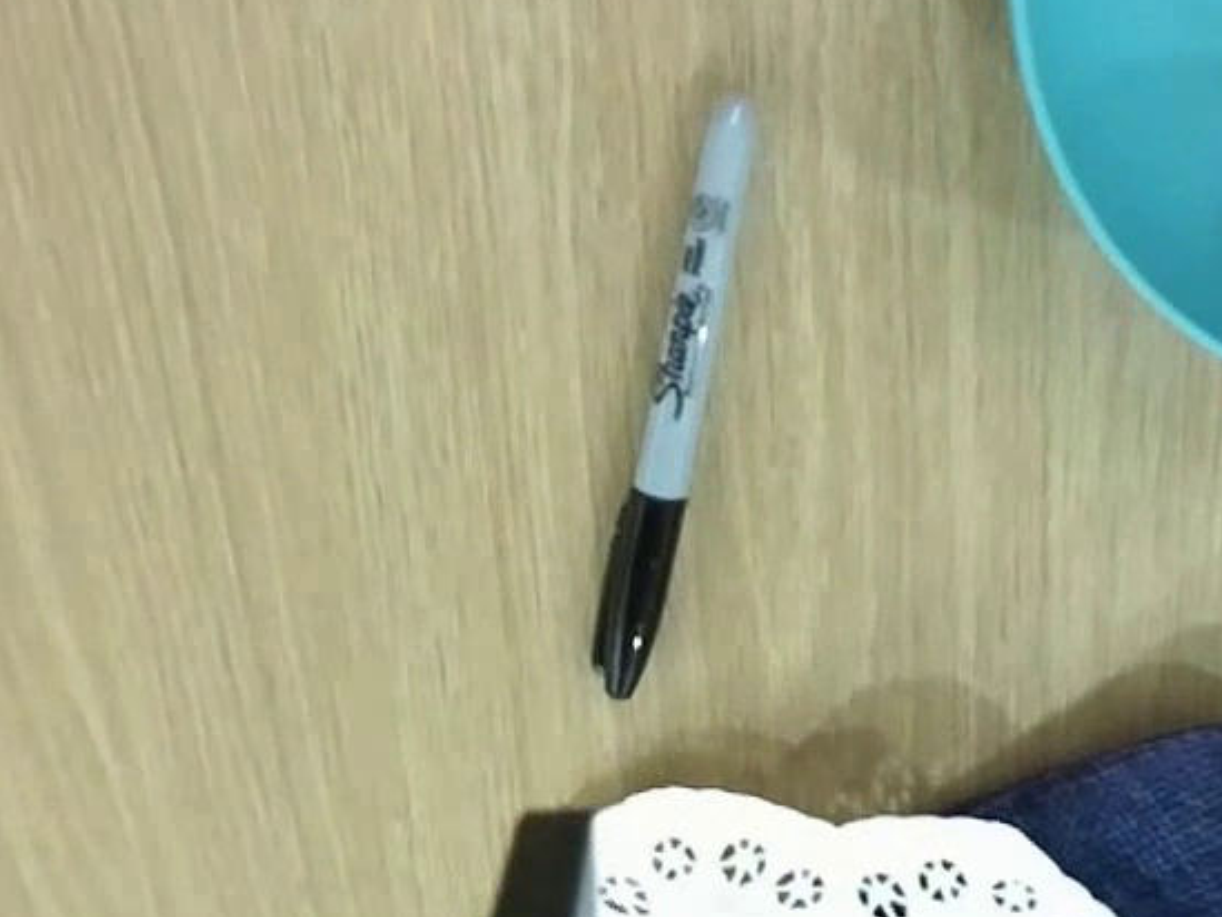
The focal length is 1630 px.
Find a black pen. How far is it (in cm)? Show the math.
Position in the image: (646, 533)
Opposite edges: (611, 695), (742, 99)
Apparent span = sqrt((742 - 611)**2 + (695 - 99)**2) = 610 px
True span ~ 13.5 cm
Distance from the camera = focal length * true span / apparent span = 1630 * 13.5 / 610 = 36.1 cm
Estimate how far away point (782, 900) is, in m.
0.407
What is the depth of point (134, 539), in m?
0.371
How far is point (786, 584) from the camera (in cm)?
38.6
